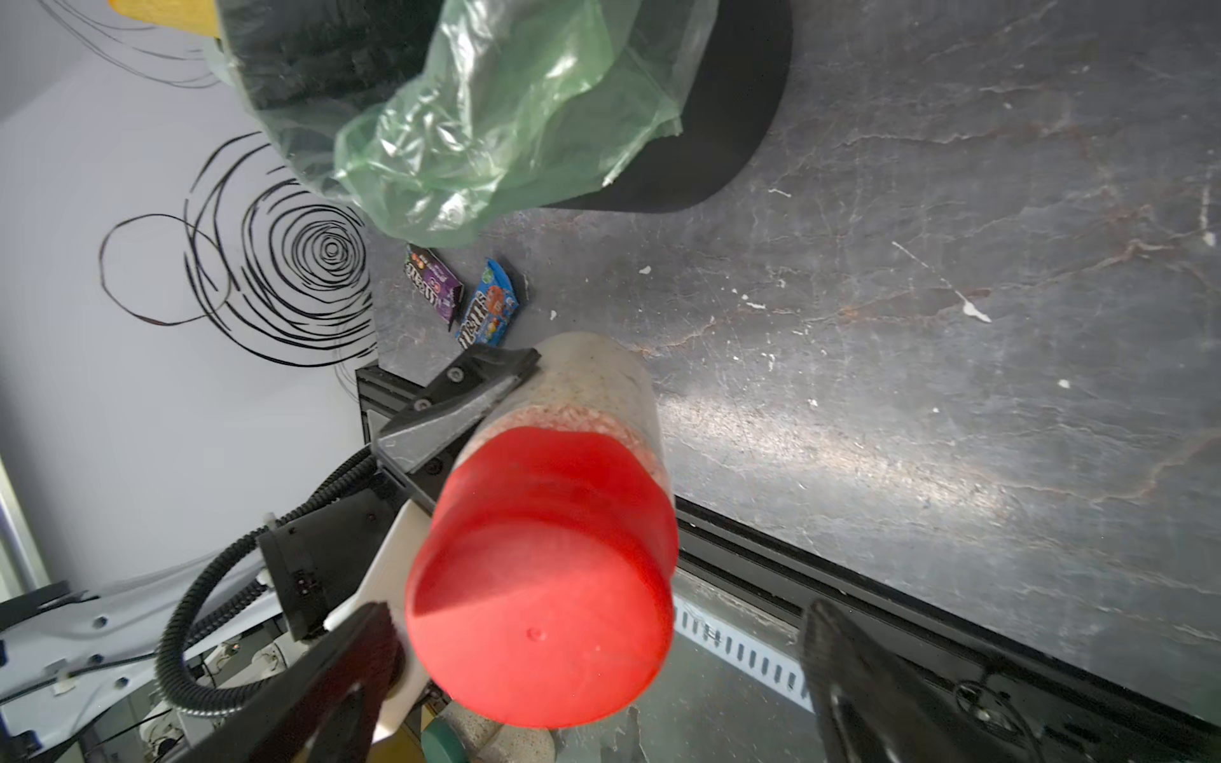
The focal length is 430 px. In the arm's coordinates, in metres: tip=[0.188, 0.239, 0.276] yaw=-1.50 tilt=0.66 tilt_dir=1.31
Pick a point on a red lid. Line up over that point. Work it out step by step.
Red lid: at (541, 594)
Going straight down, the gripper lands at: (601, 623)
Offset right in the image ~ -0.009 m
Offset up in the image ~ 0.009 m
Image right, in the arm's axes = (cos(yaw), sin(yaw)) = (cos(-1.50), sin(-1.50)) = (0.071, -0.997)
Image up, in the arm's axes = (-sin(yaw), cos(yaw)) = (0.997, 0.071)
Move = offset right * image right + offset up * image up = -0.009 * (0.071, -0.997) + 0.009 * (0.997, 0.071) = (0.008, 0.010) m
Goal = tip + move = (0.188, 0.239) + (0.008, 0.010) = (0.196, 0.249) m
Distance to move = sqrt(0.008**2 + 0.010**2) = 0.013 m
Already lined up (within 0.02 m)? 0.013 < 0.02, so yes
